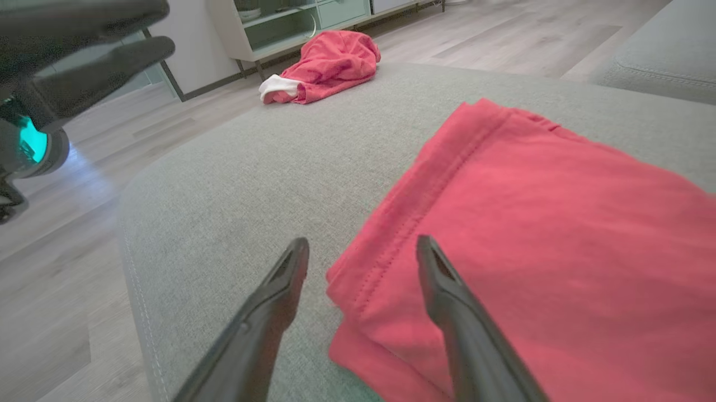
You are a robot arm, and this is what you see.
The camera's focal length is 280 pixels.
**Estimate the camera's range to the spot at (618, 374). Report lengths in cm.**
approximately 7.6 centimetres

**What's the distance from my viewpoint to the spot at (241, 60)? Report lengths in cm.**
approximately 193.5 centimetres

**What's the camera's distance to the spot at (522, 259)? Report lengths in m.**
approximately 0.098 metres

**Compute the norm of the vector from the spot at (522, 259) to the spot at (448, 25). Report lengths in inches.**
approximately 103.2 inches

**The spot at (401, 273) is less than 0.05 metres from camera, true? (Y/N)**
N

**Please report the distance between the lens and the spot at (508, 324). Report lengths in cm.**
approximately 9.3 centimetres

